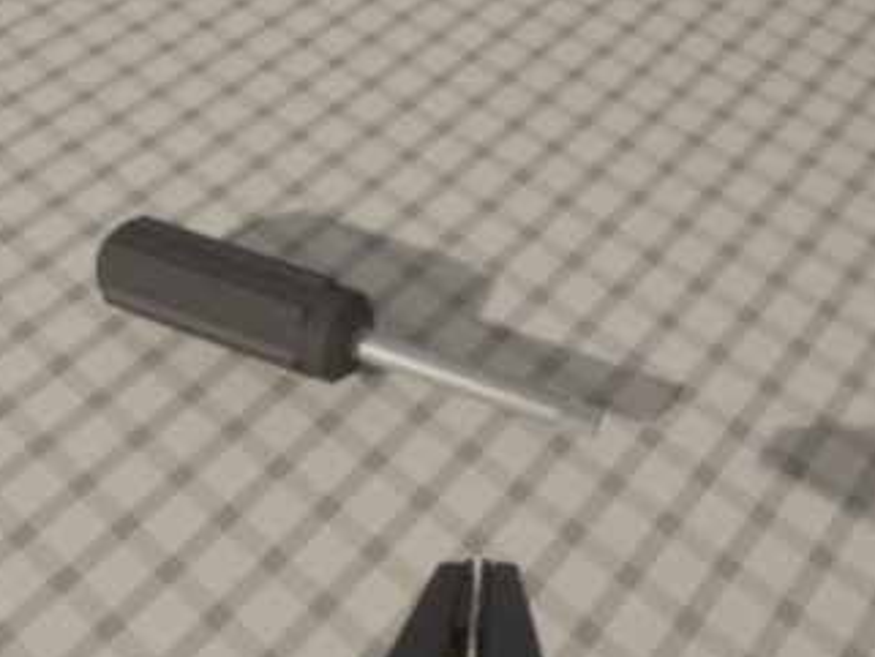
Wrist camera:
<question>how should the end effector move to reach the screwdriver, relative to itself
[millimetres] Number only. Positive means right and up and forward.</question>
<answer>-49, 25, 69</answer>
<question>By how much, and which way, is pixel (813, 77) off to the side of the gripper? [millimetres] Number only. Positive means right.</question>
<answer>108</answer>
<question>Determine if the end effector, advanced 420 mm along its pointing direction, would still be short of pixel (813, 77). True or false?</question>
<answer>False</answer>
